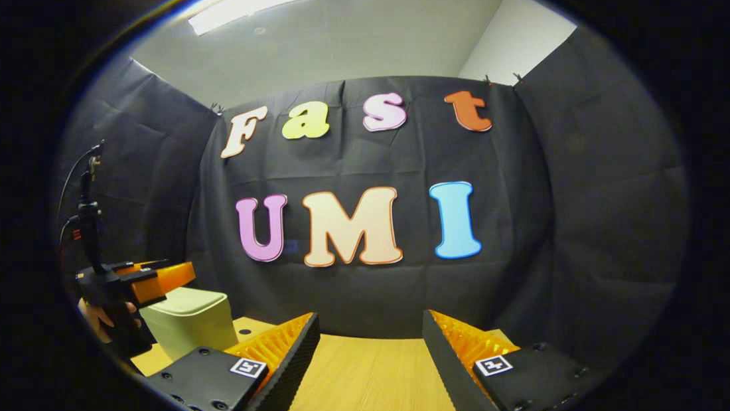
Prompt: the spot at [396, 393] further from lens than the spot at [466, 317]
True or false?
Response: false

Prompt: How far does the spot at [300, 202] lie from the point of view of this shot? A rough figure will do.
Response: 78 cm

Prompt: Please report the distance between the lens and the spot at [214, 131]. A rough figure will do.
Response: 108 cm

Prompt: Find the depth of the spot at [296, 250]. A rough figure will do.
Response: 75 cm

Prompt: Let me know whether the spot at [502, 96] is farther from the camera than 60 cm. True or false?
Response: true

